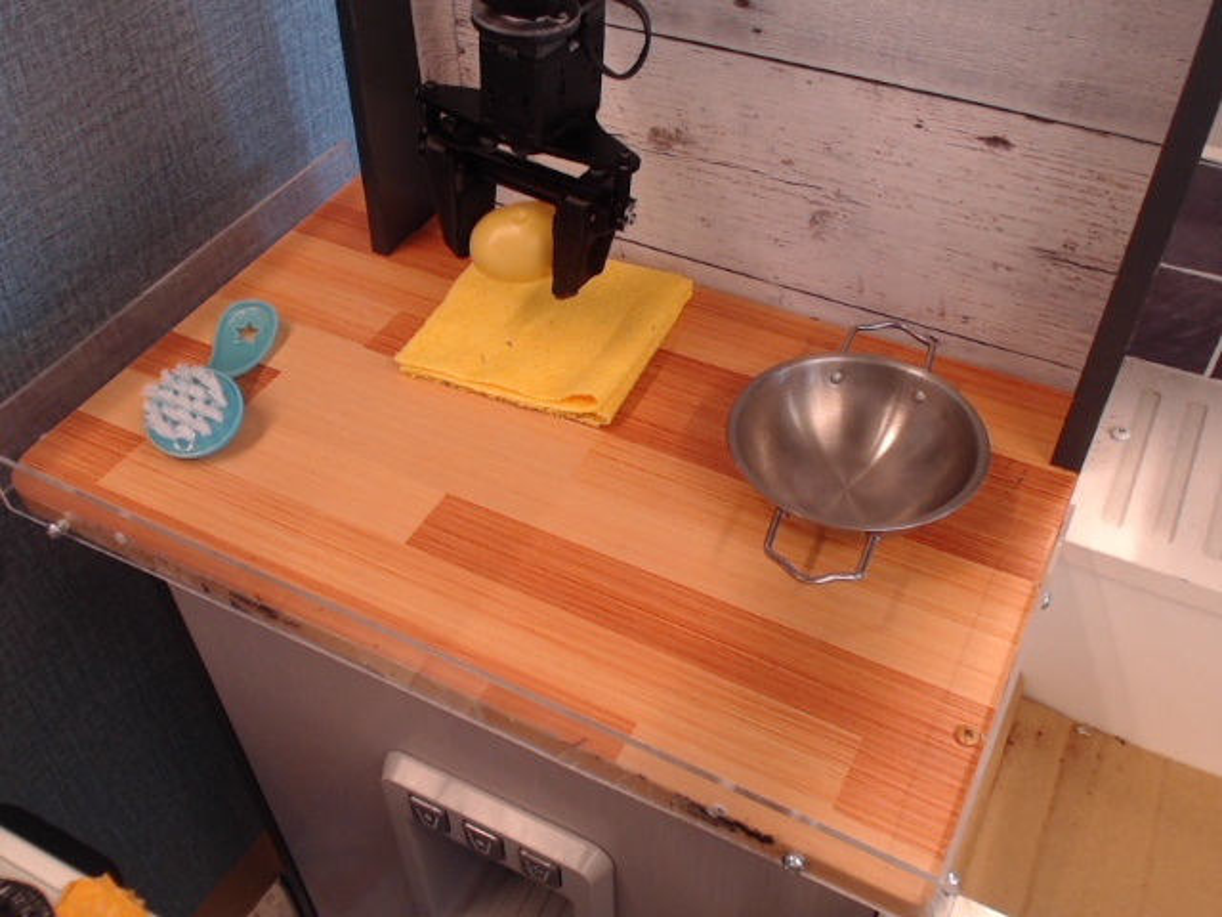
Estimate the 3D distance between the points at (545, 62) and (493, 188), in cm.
8.7
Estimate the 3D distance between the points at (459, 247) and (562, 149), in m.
0.08
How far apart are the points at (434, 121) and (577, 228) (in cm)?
8.2
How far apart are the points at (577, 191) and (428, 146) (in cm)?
7.1
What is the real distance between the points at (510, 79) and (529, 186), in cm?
4.7
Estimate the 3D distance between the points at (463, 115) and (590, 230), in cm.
6.9
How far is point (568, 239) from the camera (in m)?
0.46
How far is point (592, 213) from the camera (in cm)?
45.2
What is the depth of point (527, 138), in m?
0.45
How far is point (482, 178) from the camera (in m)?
0.49
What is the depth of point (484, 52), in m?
0.43
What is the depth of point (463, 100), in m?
0.47
